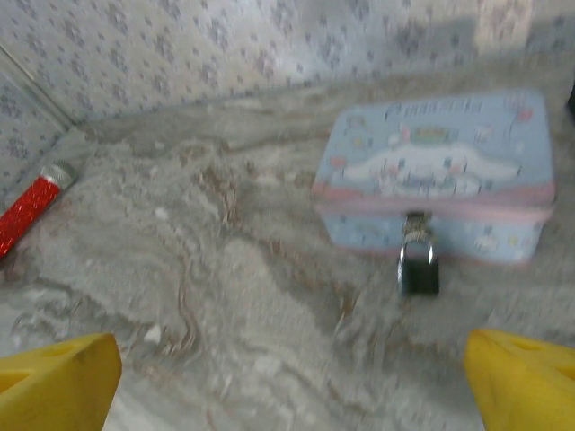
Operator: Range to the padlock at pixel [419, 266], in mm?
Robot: 280
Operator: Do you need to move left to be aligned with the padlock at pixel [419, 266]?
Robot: No.
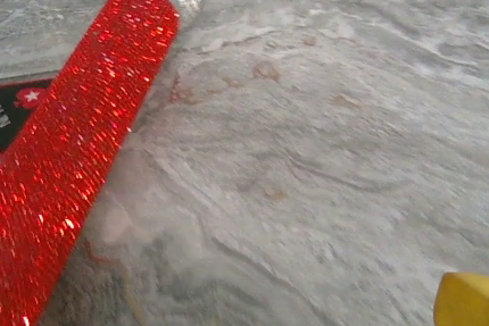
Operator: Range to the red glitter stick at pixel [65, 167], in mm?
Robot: 160
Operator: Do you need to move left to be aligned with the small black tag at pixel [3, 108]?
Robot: Yes.
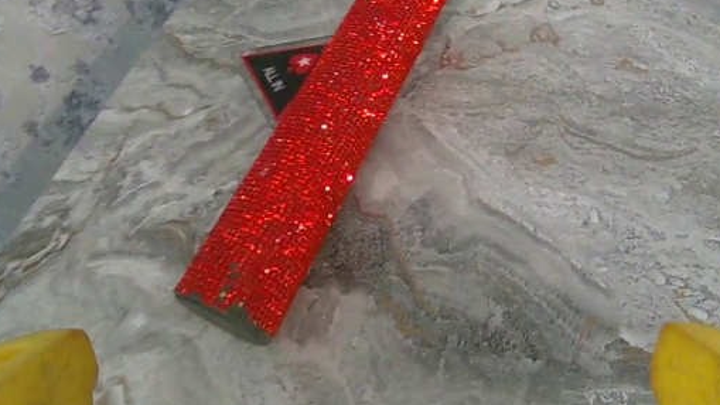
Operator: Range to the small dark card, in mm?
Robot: 286
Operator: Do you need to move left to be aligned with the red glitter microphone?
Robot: Yes.
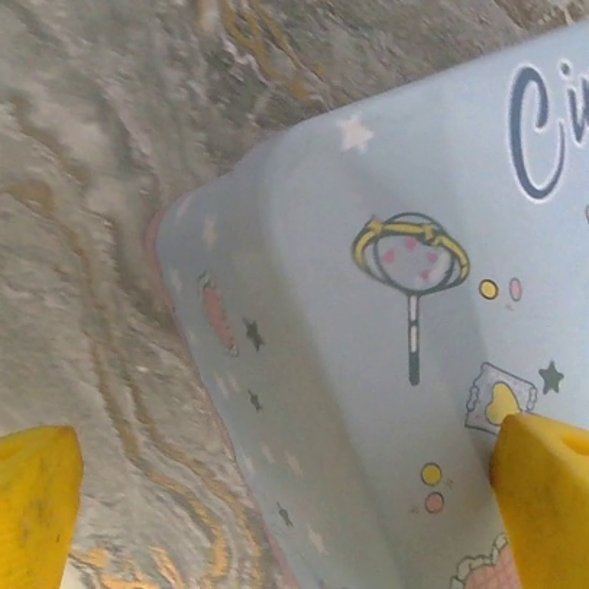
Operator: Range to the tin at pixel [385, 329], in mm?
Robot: 83
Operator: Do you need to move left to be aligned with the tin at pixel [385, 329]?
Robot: No.
